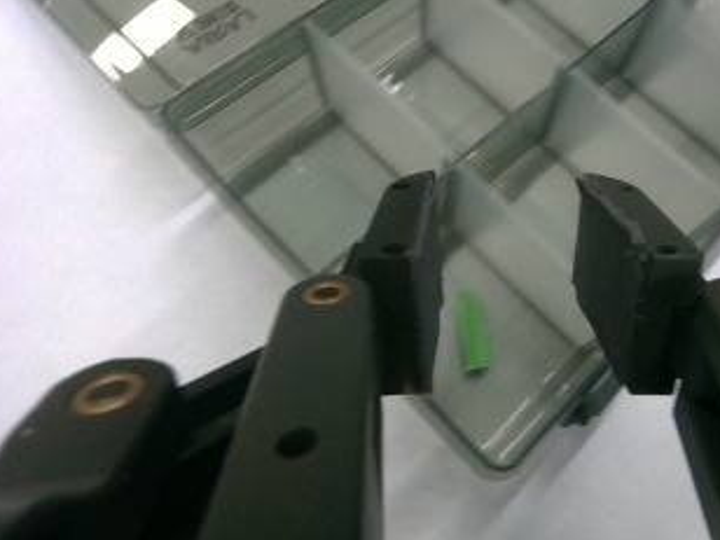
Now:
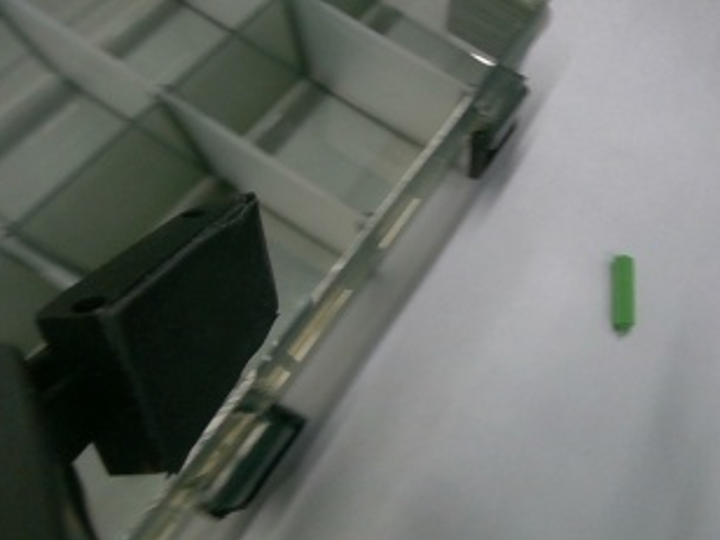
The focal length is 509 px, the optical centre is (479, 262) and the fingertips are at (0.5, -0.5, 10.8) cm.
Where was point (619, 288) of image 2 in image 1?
out of view
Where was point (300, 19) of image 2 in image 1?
[651, 23]
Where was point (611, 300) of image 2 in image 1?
out of view
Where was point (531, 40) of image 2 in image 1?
out of view
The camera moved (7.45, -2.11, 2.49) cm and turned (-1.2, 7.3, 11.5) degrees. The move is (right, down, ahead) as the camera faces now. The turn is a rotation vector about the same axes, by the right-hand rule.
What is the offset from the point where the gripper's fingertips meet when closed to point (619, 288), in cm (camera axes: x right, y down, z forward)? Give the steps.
Same point in image 1: out of view, so can't triangulate
Depth ~ 16.8 cm
Right of the camera = (x - centre x) * depth / focal length = (619 - 479) * 16.8 / 509 = 4.6 cm
Down from the camera = (y - centre y) * depth / focal length = (288 - 262) * 16.8 / 509 = 0.9 cm
Offset = (right, down, depth) - fingertips = (4.6, 0.9, 16.8) - (0.5, -0.5, 10.8) = (4.1, 1.4, 6.0) cm
If I closed now, would that point be between the fingertips? no
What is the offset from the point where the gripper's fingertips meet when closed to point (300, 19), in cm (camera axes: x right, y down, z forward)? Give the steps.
Same point in image 1: (651, 23)
Lens distortion: small
Without the rotation = (651, 23) rotated by (1.2, -7.3, -11.5) degrees = (533, -6)
Disparity in x = 533 - 300 = 233 px
Pixels from centre = 533 - 479 = 54 px
Depth = (focal length * move right - pixels from centre * move ahead) / disparity = (509 * 7.45 - 54 * 2.49) / 233 = (3792.05 - 134.46) / 233 = 3657.59 / 233 = 15.7 cm
Right of the camera = (x - centre x) * depth / focal length = (300 - 479) * 15.7 / 509 = -5.5 cm
Down from the camera = (y - centre y) * depth / focal length = (19 - 262) * 15.7 / 509 = -7.5 cm
Offset = (right, down, depth) - fingertips = (-5.5, -7.5, 15.7) - (0.5, -0.5, 10.8) = (-6.0, -7.0, 4.9) cm
If I closed now, would that point be between the fingertips? no
